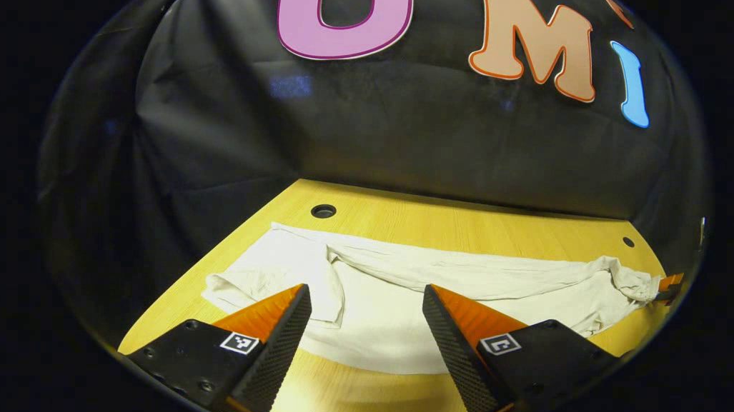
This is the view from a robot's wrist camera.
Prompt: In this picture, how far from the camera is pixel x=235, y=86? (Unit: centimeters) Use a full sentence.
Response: The distance from the camera to pixel x=235, y=86 is 12.5 cm.

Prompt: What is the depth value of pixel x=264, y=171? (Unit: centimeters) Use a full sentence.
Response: Pixel x=264, y=171 sits 18.0 cm from the camera.

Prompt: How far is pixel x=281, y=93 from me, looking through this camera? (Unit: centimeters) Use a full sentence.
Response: Seen from the camera, pixel x=281, y=93 lies at a depth of 12.7 cm.

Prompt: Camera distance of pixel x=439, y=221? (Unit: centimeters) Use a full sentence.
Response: The estimated depth of pixel x=439, y=221 from the camera is 14.2 cm.

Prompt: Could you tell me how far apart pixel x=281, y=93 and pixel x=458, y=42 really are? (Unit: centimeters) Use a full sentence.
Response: Pixel x=281, y=93 and pixel x=458, y=42 sit about 11.4 cm from each other.

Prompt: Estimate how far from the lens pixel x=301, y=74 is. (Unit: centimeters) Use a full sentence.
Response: In camera coordinates, pixel x=301, y=74 has a depth of 11.5 cm.

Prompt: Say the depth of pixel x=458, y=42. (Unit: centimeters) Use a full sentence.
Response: From where the picture was taken, pixel x=458, y=42 is about 7.9 cm away.

